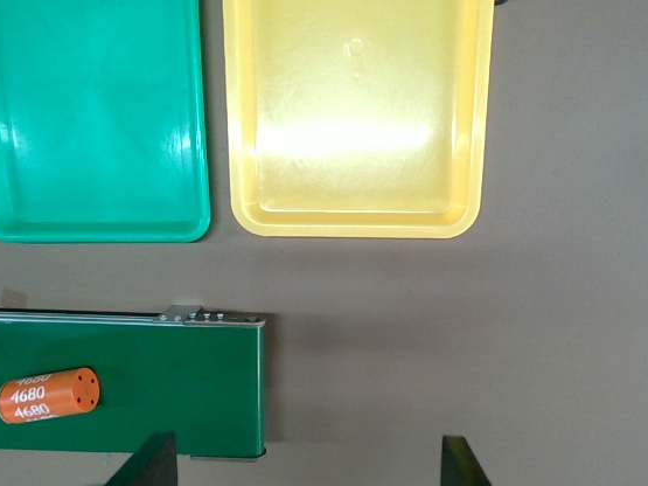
Q1. How far is the yellow tray seen at (x=359, y=96) displaced vertically from the end effector's aim, in the end effector frame?
A1. 0.220m up

Q2. The yellow tray seen at (x=359, y=96) right of the gripper?
A2. yes

Q3. How far away does the yellow tray seen at (x=359, y=96) sit from the point where this was shot?
A3. 0.481m

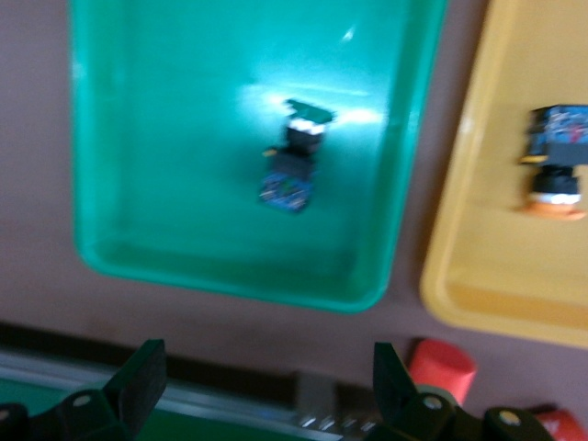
Q4. How far is the green tray seen at (x=185, y=82) displaced vertically from the end effector's aim, in the end effector frame?
A4. 0.154m up

Q5. The green tray seen at (x=185, y=82) right of the gripper?
A5. no

Q6. How far away does the green tray seen at (x=185, y=82) sit from the point where this was shot?
A6. 0.275m

